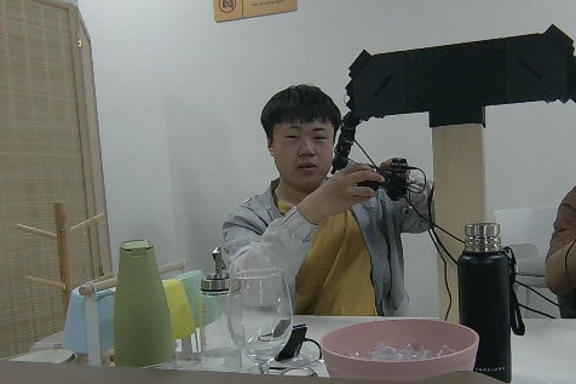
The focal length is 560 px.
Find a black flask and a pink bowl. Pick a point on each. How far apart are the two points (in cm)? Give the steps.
Black flask: pixel (483, 264), depth ≈ 76.2 cm
Pink bowl: pixel (435, 334), depth ≈ 76.7 cm
Gap across the image ≈ 11.6 cm
Depth gap = 76.7 - 76.2 = 0.5 cm
Distance = √(gap across the image² + depth gap²) = √(11.6² + 0.5²) = 11.6 cm
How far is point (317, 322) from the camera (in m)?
1.210
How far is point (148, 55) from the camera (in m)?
2.703
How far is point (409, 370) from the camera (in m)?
0.605
